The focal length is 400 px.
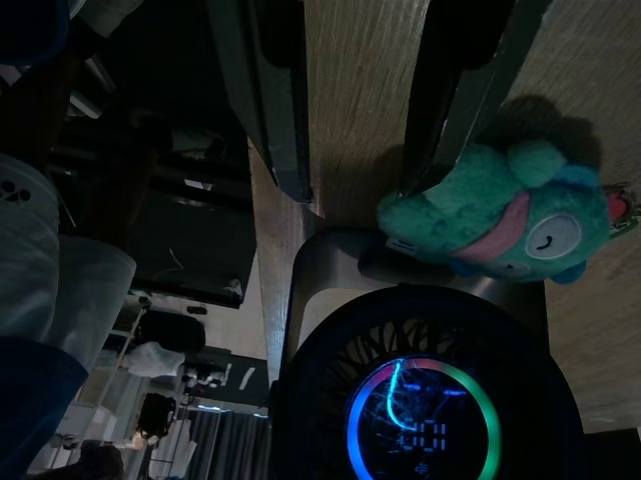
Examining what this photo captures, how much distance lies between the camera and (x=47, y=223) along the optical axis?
673 mm

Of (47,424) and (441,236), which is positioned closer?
(441,236)

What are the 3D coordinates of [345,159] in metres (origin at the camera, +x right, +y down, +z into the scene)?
(0.013, -0.045, 0.209)

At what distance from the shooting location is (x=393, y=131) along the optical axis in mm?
190

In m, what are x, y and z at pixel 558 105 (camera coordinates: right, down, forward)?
(0.103, -0.060, 0.170)

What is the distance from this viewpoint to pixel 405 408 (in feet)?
0.578

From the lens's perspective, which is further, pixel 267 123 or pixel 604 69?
pixel 604 69

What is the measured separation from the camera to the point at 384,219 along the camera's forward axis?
0.635 feet

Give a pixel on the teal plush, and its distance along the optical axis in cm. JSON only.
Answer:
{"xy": [502, 225], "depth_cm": 17.9}

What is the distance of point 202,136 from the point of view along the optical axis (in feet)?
3.665

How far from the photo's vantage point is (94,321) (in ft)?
2.428

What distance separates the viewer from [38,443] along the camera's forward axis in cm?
65.2

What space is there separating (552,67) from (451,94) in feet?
0.393

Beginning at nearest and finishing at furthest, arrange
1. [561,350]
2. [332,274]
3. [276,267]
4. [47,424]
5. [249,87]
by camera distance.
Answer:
[249,87] → [332,274] → [276,267] → [561,350] → [47,424]

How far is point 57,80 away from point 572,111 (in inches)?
37.98

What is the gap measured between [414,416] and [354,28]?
6.43 inches

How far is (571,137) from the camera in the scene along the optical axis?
0.184 m

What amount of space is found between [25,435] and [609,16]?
32.59 inches
